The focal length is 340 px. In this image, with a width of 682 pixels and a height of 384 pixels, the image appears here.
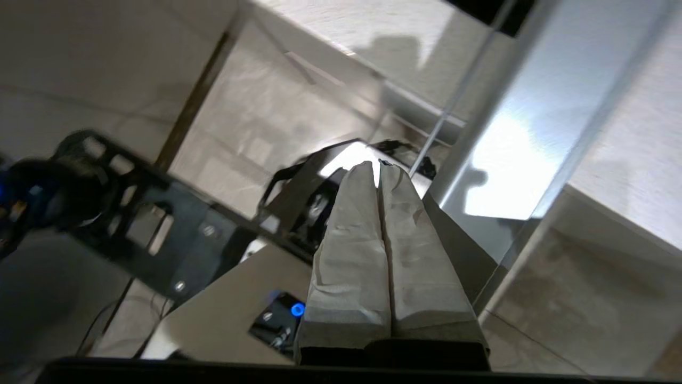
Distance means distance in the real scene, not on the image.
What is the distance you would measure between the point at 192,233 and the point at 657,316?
55.01 inches

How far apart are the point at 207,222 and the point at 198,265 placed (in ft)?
0.196

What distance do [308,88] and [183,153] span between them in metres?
0.566

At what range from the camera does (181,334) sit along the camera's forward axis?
222 mm

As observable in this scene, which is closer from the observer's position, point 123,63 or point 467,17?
point 467,17

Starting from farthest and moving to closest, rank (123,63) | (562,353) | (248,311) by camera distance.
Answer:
(562,353), (123,63), (248,311)

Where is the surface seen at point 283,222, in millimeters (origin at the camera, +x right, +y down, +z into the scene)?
(-180, 84, 1037)

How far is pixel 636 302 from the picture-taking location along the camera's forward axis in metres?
1.089

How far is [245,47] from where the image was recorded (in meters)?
1.222

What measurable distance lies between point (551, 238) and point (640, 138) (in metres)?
0.879

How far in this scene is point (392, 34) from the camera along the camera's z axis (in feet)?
1.238

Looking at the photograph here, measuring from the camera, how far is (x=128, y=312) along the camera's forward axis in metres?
1.385

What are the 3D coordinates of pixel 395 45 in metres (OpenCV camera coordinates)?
(0.058, -0.165, 0.378)

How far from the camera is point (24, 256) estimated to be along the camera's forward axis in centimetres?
90.1

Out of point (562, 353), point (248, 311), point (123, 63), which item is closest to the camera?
point (248, 311)

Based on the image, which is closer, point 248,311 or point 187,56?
point 248,311

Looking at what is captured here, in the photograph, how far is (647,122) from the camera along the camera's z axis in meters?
0.348

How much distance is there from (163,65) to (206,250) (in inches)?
32.08

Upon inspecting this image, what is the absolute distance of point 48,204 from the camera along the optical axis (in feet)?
1.226

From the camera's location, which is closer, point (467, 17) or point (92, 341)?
point (467, 17)

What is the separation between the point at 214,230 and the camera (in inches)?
17.65

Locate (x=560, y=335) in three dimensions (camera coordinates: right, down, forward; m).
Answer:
(0.746, 0.484, 1.164)

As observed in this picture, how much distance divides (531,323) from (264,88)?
1257mm
